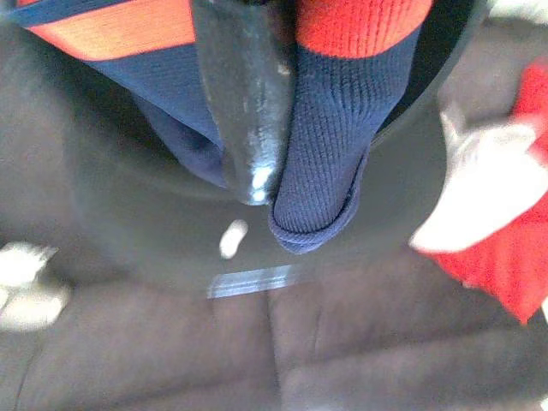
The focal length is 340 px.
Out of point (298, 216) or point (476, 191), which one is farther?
point (476, 191)

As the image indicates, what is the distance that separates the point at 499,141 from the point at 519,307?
533 mm

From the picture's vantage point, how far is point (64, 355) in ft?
2.574

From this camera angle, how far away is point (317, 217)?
77mm

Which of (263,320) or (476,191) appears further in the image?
(263,320)

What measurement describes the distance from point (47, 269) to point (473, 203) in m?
0.920

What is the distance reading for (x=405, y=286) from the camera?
0.899m

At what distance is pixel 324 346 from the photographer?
847 millimetres

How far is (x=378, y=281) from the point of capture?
2.935ft

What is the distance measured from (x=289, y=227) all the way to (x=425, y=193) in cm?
33.3

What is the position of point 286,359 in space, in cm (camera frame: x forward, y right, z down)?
(84.3, 3.1, 37.5)

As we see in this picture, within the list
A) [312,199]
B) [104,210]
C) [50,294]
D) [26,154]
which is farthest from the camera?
[50,294]

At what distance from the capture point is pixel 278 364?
2.761 feet

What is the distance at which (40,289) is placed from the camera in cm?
77.1

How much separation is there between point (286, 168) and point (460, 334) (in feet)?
3.284

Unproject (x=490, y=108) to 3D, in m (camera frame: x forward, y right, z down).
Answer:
(0.651, 0.412, -0.188)

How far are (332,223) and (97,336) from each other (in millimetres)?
892

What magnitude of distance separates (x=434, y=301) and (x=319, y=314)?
31.0 centimetres

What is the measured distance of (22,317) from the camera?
764 mm

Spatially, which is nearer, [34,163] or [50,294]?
[34,163]

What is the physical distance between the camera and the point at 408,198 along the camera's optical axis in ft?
1.217

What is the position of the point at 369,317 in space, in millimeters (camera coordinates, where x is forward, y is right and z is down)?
(872, 243, 280)

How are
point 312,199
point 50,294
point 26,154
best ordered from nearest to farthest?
point 312,199 < point 26,154 < point 50,294
